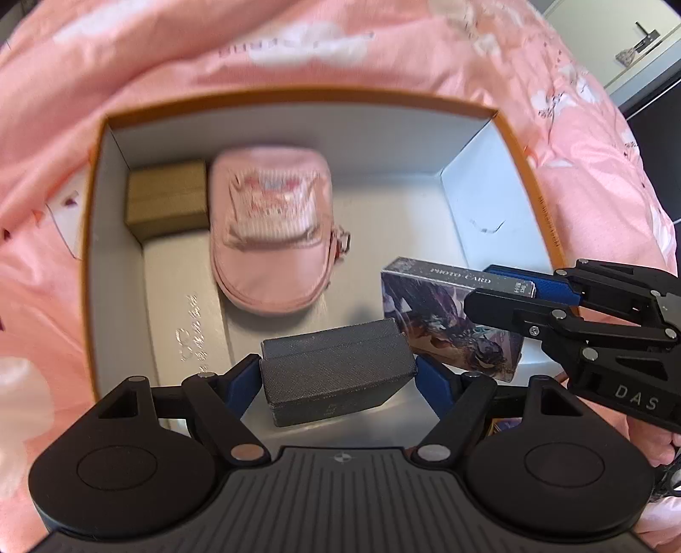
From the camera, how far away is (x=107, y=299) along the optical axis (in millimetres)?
137

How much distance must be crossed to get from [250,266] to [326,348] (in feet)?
0.29

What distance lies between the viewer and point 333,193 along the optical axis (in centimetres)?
28.3

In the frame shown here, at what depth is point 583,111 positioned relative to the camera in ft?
1.41

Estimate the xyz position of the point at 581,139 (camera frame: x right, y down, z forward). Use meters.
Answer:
(0.421, -0.258, 0.398)

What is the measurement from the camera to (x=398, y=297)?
18.0 centimetres

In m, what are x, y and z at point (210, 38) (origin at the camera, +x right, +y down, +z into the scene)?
(-0.140, -0.264, 0.240)

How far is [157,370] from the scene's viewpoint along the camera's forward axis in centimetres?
18.9

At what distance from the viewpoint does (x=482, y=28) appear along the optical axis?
468 mm

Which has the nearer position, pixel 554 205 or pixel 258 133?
pixel 258 133

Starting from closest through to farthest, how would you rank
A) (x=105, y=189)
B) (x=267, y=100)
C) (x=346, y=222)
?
(x=105, y=189), (x=267, y=100), (x=346, y=222)

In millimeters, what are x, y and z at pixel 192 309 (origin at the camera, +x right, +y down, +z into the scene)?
(-103, 17, 202)

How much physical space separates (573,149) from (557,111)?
5.25 inches

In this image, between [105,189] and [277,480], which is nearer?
[277,480]

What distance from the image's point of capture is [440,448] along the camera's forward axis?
0.06 m

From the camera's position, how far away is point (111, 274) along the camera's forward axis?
5.75 inches

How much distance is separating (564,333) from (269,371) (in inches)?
5.07

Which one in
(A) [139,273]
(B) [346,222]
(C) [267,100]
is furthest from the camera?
(B) [346,222]

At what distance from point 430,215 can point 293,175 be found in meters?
0.15

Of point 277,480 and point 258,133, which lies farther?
point 258,133

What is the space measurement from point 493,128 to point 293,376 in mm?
250

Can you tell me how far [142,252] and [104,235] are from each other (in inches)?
2.78

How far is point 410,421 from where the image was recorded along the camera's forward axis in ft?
0.82
